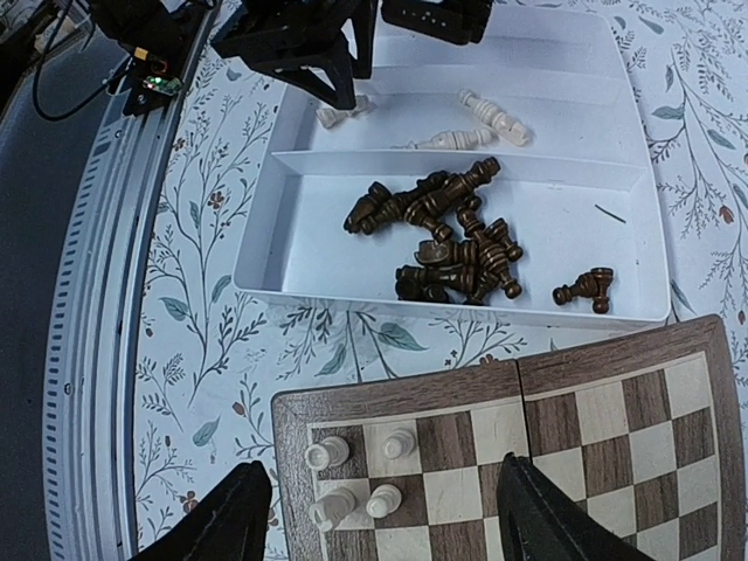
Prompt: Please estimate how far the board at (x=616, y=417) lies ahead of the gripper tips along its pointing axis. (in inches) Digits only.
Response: 2.7

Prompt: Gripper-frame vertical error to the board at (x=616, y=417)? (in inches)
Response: down 2.4

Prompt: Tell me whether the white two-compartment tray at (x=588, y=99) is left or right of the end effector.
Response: right

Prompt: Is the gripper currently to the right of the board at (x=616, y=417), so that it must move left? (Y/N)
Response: N

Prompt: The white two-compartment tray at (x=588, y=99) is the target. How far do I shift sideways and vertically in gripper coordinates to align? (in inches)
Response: right 6.7, up 4.0

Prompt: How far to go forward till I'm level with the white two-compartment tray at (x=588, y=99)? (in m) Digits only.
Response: 0.238

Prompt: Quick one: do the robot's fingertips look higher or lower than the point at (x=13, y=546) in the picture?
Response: higher

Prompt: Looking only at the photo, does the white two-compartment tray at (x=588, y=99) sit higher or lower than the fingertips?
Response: higher

